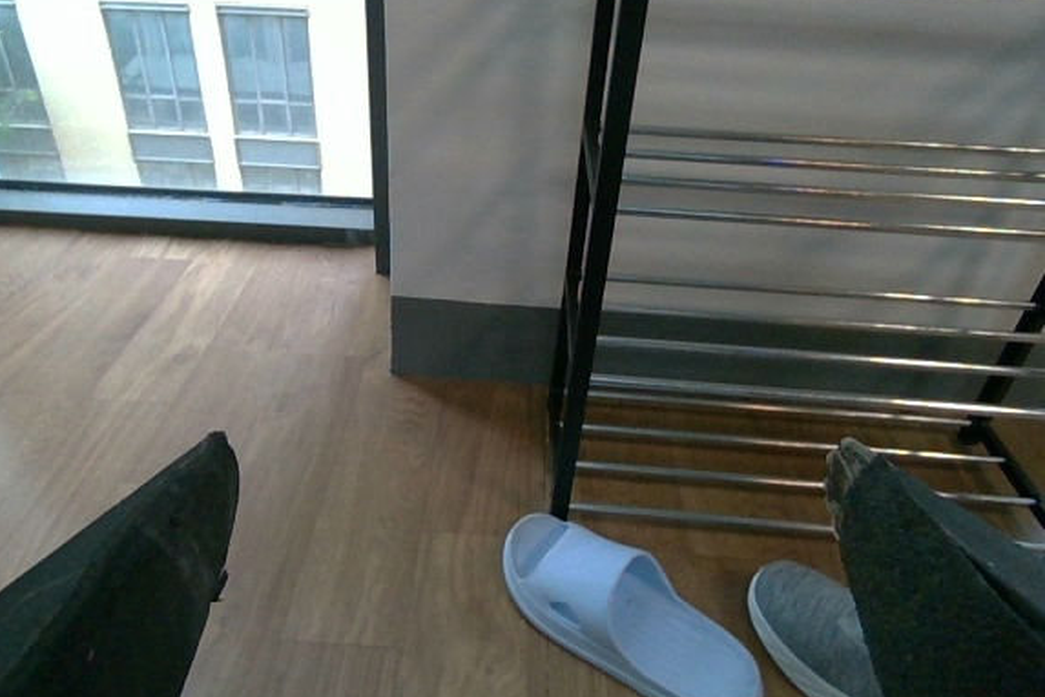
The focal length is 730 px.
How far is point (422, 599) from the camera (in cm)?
64.0
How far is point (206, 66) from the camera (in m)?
1.311
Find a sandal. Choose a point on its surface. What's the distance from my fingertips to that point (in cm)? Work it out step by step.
Where the fingertips would meet: at (524, 460), depth ≈ 10.2 cm
Sandal: at (630, 619), depth ≈ 59.4 cm
Ahead = object depth − fingertip depth = 59.4 − 10.2 = 49.2 cm
Right of the fingertips ≈ 13.0 cm
Down from the fingertips ≈ 23.5 cm
Straight-line distance = √(ahead² + right² + down²) = √(49.2² + 13.0² + 23.5²) = 56.1 cm
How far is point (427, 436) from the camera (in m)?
0.807
